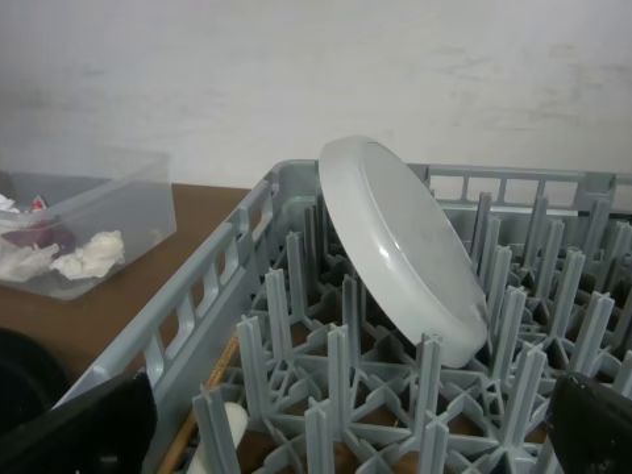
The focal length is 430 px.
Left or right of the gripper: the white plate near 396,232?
Right.
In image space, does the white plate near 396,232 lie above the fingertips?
Yes.
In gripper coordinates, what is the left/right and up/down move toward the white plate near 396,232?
24 millimetres right, 30 millimetres down.
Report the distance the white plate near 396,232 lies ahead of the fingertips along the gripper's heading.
155 millimetres.
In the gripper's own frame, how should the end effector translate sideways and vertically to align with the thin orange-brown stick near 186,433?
104 millimetres left, 150 millimetres down.
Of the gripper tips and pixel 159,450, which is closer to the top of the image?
The gripper tips.
